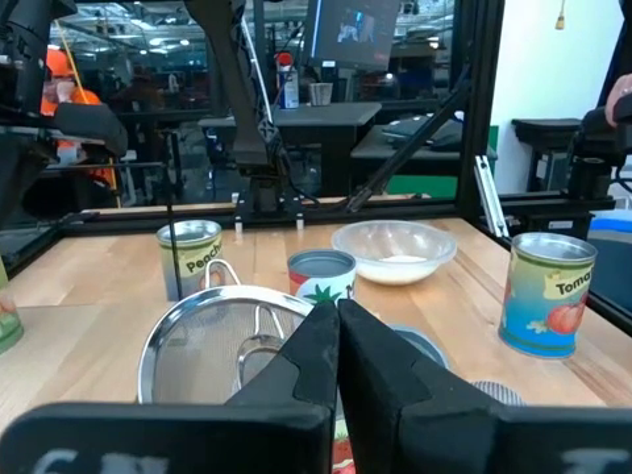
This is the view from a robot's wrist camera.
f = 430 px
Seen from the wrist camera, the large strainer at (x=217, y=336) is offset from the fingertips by 64 mm left.
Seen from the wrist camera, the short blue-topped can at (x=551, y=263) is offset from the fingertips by 209 mm right.
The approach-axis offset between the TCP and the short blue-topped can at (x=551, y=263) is 238 mm.
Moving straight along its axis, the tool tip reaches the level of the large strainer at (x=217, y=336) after 162 mm.
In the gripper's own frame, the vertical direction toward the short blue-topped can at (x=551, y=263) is down.
